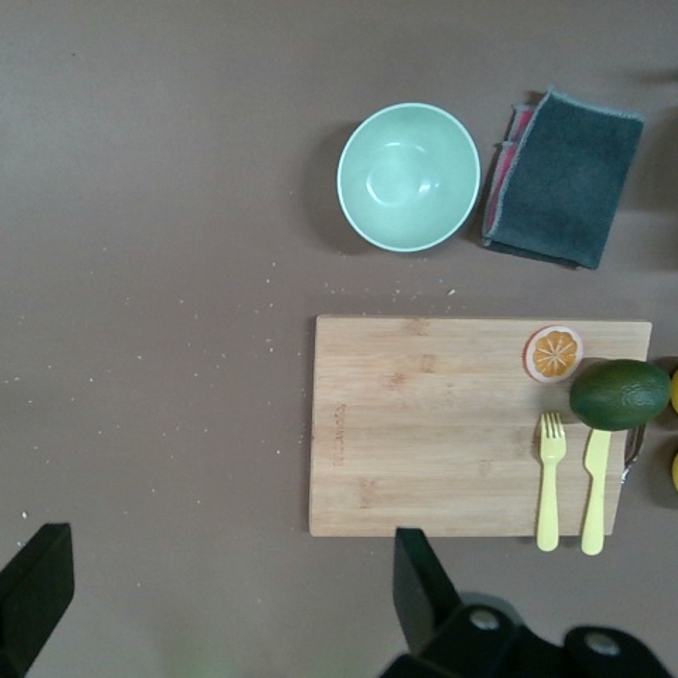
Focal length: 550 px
The gripper tips — how far from the blue bowl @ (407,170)? (Unit: cm) Use a full sentence.
The straight-line distance between the gripper tips and the blue bowl is 40.9 centimetres.
Determine the axial distance between the fingertips and the cutting board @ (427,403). (Unit: cm) Use a full sentence.
The approach depth from the fingertips to the cutting board is about 37.5 centimetres.
Is the cutting board leftward or rightward of the gripper? Use a full sentence.
In this image, the cutting board sits on the gripper's right.
